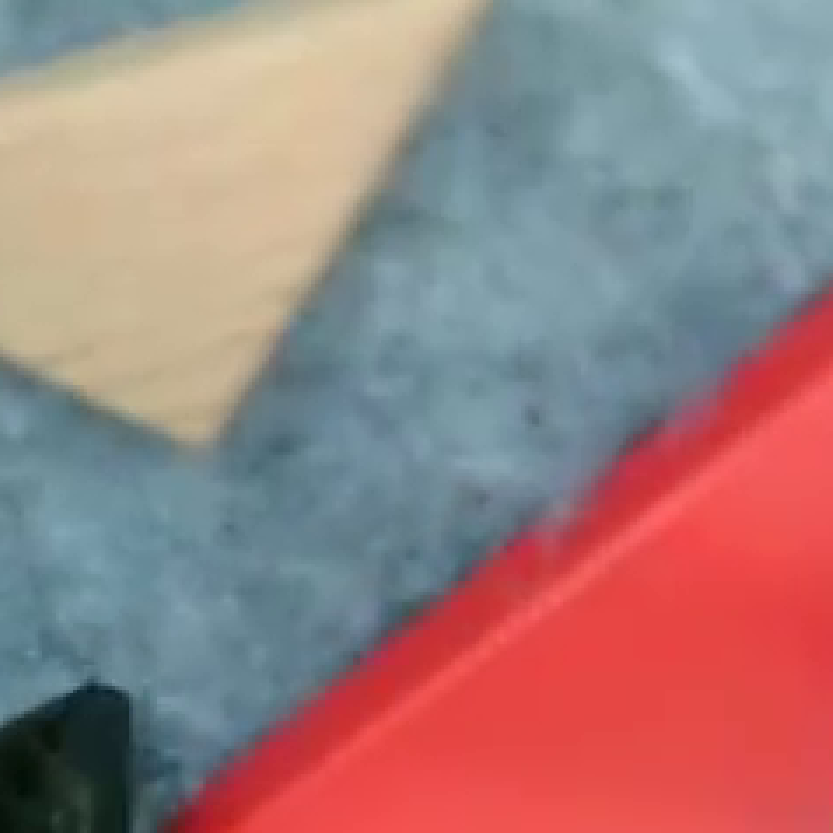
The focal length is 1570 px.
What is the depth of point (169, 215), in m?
0.088
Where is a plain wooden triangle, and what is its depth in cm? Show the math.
Location: (120, 197)
Opposite edges: (87, 50), (202, 443)
Apparent size = √((202 − 87)² + (443 − 50)²) = 409 px
True size ≈ 2.4 cm
Distance = focal length × true size ÷ apparent size = 1570 × 2.4 ÷ 409 = 9.2 cm
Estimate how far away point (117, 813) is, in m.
0.105
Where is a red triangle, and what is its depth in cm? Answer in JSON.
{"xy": [642, 722], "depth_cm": 10.4}
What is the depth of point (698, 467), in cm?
9.6
